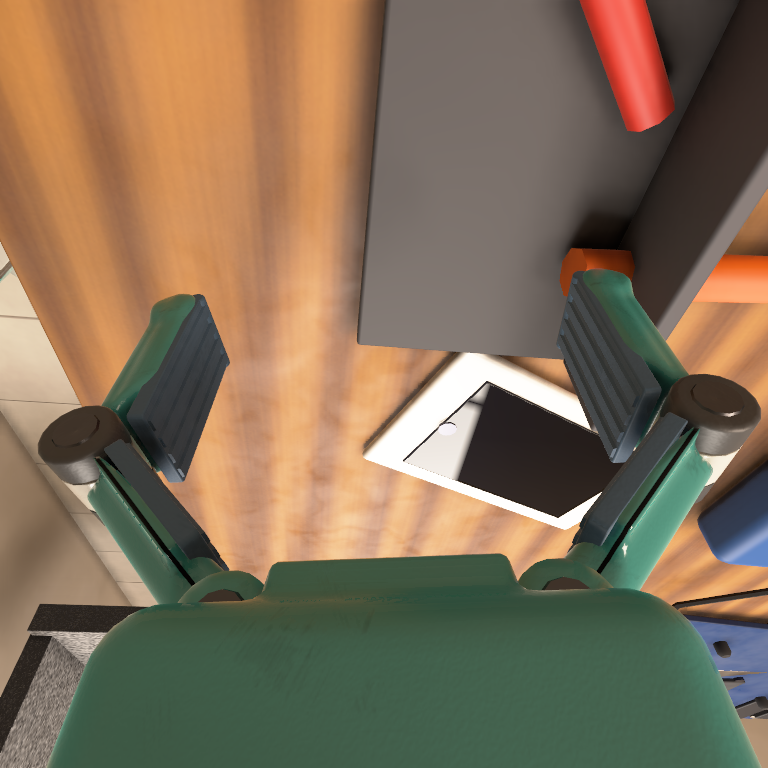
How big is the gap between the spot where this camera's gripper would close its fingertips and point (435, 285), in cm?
9.8

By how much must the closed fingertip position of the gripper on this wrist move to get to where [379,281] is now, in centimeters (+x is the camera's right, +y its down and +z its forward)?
(-0.3, -2.9, 8.9)

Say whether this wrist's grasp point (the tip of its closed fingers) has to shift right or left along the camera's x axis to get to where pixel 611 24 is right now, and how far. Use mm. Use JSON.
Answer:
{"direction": "right", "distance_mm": 67}

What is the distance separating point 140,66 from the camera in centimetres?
17.6

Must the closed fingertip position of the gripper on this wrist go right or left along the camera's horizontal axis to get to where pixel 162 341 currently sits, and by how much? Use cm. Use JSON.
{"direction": "left", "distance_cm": 5.3}

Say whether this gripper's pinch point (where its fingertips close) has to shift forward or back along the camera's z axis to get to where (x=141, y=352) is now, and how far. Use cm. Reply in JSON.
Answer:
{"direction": "back", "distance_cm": 2.4}

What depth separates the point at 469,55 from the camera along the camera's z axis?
16.3 centimetres

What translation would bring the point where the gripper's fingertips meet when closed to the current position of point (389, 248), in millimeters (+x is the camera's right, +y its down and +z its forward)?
(1, -41, 78)

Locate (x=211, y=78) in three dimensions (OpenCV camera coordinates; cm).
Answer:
(-6.4, -11.4, 17.9)

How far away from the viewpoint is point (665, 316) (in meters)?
0.179

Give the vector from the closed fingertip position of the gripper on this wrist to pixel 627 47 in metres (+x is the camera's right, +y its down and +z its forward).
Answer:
(0.074, -0.085, 0.014)

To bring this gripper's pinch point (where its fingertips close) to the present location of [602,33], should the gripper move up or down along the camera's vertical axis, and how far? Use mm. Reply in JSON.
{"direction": "up", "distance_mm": 89}

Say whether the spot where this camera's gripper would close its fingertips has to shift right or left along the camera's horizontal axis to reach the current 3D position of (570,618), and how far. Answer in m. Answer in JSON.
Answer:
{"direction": "right", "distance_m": 0.019}

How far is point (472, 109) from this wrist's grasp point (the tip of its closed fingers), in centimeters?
9.5

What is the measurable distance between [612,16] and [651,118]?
0.035 metres

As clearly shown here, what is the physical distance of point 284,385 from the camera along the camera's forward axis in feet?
0.961

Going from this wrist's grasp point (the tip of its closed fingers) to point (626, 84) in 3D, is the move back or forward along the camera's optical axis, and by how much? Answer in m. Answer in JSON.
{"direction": "forward", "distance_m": 0.022}

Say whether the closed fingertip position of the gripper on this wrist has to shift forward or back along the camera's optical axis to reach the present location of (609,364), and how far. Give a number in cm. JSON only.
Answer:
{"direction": "back", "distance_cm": 2.9}
